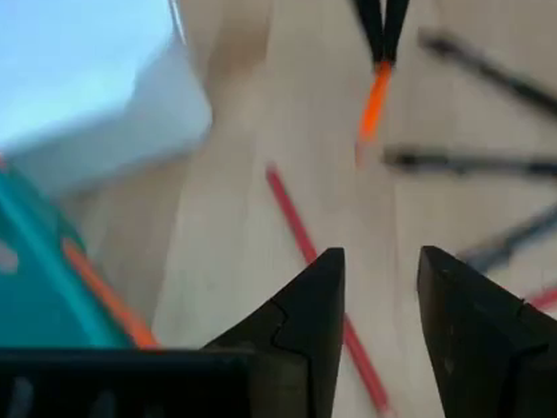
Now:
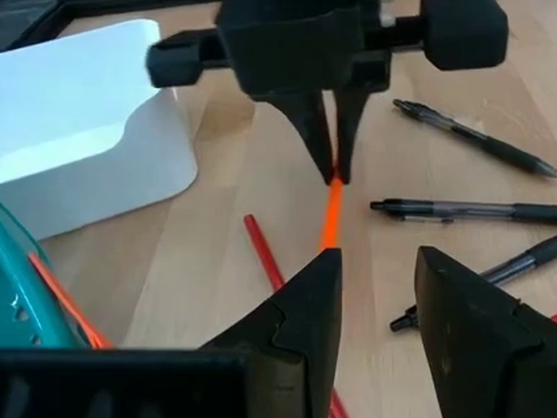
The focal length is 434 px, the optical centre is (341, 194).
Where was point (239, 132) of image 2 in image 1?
[253, 71]
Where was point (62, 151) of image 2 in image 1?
[73, 94]
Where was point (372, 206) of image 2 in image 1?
[394, 156]
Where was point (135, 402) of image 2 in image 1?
on the gripper
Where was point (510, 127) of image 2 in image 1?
[544, 63]
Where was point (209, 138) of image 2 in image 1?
[221, 75]
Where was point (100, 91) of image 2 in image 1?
[104, 27]
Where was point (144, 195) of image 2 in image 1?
[162, 145]
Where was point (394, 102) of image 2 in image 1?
[419, 31]
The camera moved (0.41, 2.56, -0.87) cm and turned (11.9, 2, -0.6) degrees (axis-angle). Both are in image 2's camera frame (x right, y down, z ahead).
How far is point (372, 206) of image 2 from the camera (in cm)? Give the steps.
Match in image 1: (394, 156)
Lens distortion: small
Without the rotation = (394, 156) rotated by (-11.9, -2, 0.6) degrees = (379, 247)
Disparity in y = 247 − 206 = 41 px
Pixels from centre = 247 − 194 = 53 px
Depth = (focal length × move down − pixels from centre × move ahead) / disparity = (434 × 2.56 − 53 × (-0.87)) / 41 = (1111.04 − (-46.11)) / 41 = 1157.15 / 41 = 28.2 cm
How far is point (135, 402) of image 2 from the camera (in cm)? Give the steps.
Match in image 1: it moves with the camera, so can't triangulate
Depth ≈ 3.6 cm
